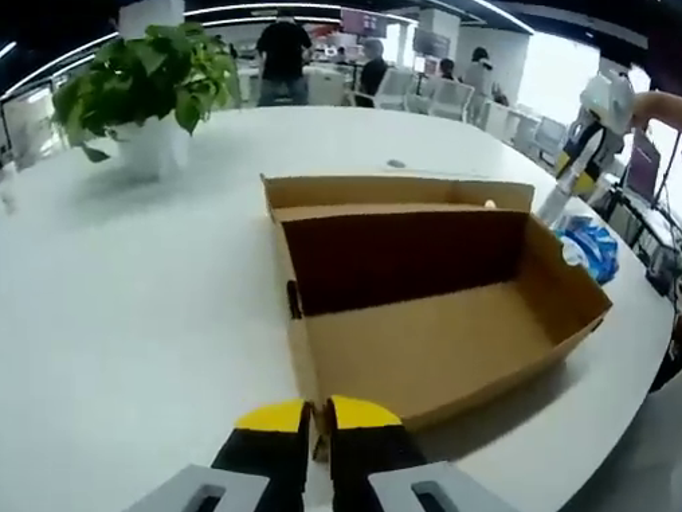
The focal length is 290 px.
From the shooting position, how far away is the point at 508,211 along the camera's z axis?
0.27m

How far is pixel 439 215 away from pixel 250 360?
0.21 metres

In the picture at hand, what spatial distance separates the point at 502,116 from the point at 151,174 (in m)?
4.57

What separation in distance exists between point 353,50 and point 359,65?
27.9 centimetres

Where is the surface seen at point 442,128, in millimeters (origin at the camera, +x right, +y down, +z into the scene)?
(379, -472, 928)

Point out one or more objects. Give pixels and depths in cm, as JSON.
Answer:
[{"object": "potted plant", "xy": [148, 81], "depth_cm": 29.1}, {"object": "open brown cardboard shoe box", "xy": [430, 316], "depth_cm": 26.3}, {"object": "white table", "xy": [108, 343], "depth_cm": 19.1}]

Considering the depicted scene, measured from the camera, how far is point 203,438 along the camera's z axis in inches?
6.01

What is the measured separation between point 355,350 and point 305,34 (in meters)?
2.86

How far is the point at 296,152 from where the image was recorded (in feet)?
1.82

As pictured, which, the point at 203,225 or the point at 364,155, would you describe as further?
the point at 364,155

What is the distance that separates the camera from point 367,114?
0.91m

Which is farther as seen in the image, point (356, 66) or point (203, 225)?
point (356, 66)

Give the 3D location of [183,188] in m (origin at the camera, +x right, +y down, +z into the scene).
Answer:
(-0.261, -0.117, 0.413)

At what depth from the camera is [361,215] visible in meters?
0.22

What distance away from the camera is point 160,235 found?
0.32 meters

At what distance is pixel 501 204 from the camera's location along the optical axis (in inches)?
13.21

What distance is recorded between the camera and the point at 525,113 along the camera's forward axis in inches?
144.94

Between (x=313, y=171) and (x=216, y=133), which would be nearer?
(x=313, y=171)
